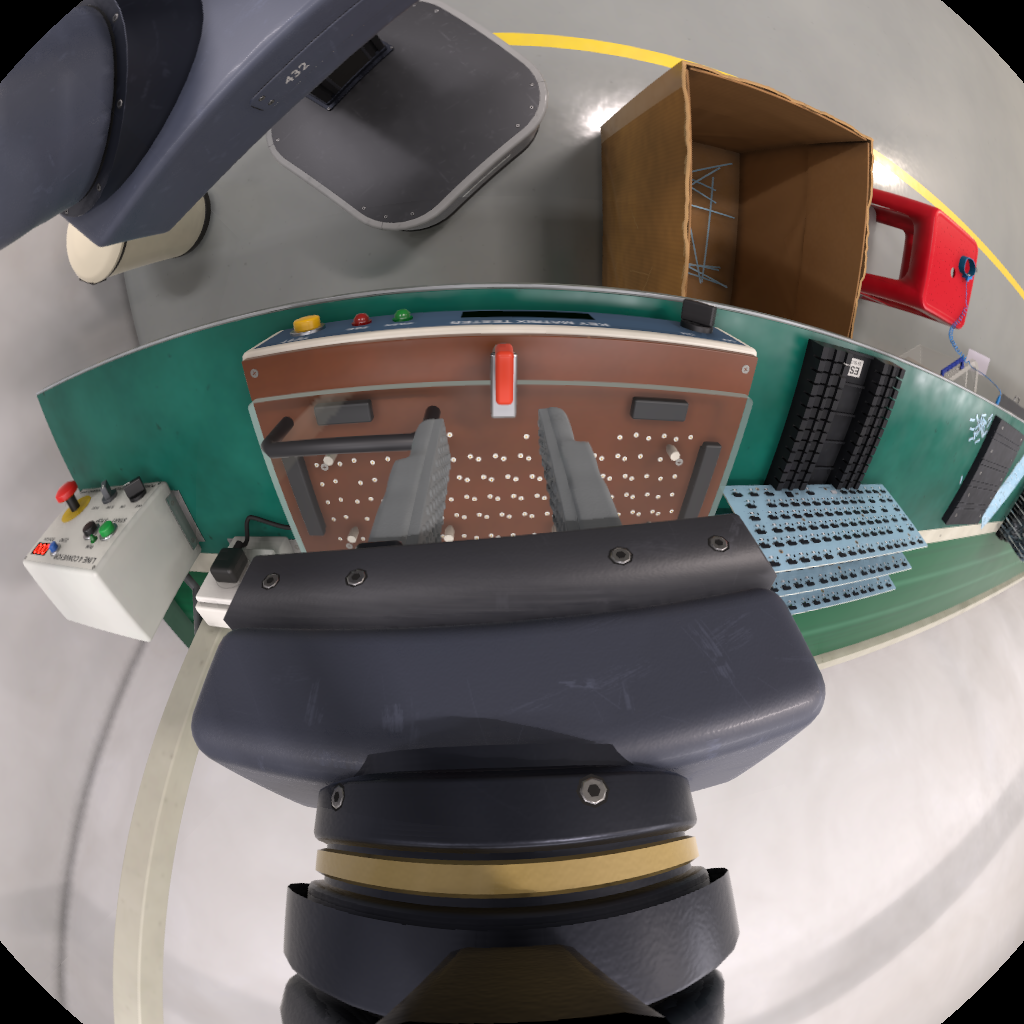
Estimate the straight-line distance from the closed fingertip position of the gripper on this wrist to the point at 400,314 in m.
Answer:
0.174

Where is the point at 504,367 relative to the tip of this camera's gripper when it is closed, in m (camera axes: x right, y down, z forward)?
(0.004, -0.046, 0.045)

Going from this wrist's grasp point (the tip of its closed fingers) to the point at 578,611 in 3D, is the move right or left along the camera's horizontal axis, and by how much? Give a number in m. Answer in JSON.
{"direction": "right", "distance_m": 0.019}

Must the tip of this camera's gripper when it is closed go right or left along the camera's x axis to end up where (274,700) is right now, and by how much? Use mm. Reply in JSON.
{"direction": "left", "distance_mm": 30}

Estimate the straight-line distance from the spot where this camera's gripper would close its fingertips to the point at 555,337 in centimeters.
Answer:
12.4

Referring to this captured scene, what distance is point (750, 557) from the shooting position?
6.8cm

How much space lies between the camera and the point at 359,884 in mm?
30

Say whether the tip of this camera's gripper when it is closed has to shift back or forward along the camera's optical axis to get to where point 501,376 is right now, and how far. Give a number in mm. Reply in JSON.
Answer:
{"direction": "forward", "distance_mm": 48}

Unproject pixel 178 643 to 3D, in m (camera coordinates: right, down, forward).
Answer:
(-1.085, 0.428, 0.945)

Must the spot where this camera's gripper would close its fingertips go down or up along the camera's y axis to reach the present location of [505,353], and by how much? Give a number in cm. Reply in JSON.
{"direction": "up", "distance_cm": 5.2}

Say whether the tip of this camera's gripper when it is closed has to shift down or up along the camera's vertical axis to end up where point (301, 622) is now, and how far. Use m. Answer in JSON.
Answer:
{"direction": "down", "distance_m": 0.052}

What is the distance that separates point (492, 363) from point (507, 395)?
1.01 inches

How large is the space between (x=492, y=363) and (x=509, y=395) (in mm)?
26

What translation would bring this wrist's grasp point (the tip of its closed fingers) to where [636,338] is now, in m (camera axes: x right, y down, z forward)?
(0.094, -0.089, 0.093)

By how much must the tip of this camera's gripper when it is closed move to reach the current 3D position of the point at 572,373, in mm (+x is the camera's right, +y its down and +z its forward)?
(49, -63, 101)

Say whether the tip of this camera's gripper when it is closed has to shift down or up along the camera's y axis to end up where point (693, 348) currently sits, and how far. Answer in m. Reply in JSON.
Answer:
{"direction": "up", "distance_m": 0.084}

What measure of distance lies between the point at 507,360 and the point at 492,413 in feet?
0.156

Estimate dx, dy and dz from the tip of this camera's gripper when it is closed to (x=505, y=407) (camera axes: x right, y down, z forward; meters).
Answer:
(0.004, -0.033, 0.082)

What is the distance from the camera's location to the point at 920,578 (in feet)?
2.148

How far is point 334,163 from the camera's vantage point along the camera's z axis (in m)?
0.518
